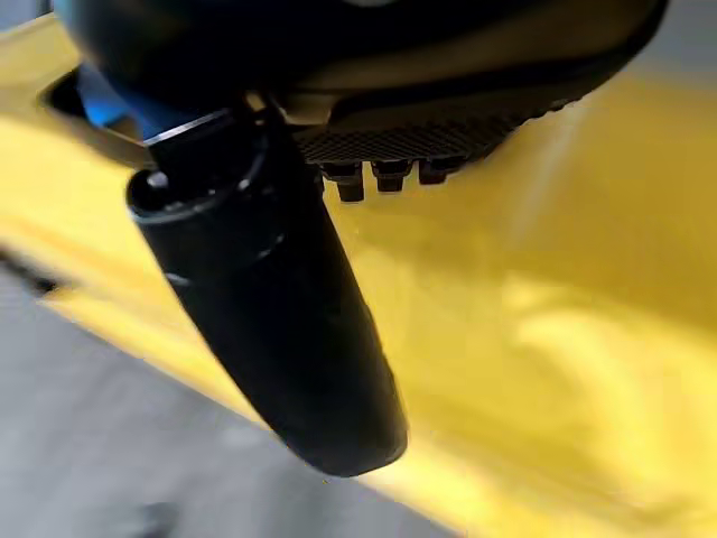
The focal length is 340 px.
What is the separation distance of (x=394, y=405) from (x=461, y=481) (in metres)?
0.09

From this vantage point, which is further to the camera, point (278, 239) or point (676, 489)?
point (676, 489)

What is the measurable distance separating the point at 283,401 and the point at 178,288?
3.4cm

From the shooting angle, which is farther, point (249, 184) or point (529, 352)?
point (529, 352)

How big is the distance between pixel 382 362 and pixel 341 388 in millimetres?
15

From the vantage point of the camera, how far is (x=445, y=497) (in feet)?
0.50

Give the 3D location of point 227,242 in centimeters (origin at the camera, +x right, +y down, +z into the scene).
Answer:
(-2.1, -0.6, 5.5)

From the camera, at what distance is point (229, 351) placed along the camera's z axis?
69mm

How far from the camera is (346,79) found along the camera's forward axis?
0.05m

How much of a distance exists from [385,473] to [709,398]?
0.16 meters

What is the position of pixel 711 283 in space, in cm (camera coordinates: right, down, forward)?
(20.2, 0.3, 19.0)

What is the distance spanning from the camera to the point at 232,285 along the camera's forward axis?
60mm

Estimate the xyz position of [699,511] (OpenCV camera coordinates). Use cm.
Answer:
(14.3, 9.7, 13.5)

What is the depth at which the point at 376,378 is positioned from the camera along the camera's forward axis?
0.09 metres

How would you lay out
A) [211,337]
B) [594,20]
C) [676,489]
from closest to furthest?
[594,20]
[211,337]
[676,489]

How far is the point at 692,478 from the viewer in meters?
0.14

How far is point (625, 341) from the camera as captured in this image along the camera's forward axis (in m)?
0.17

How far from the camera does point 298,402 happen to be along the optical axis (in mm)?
76

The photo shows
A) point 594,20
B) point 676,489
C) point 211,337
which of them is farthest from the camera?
point 676,489

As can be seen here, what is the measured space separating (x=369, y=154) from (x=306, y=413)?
61 mm

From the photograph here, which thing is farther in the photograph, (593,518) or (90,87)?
(593,518)

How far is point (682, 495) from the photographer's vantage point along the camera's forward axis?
138 mm

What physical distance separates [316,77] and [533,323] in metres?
0.17
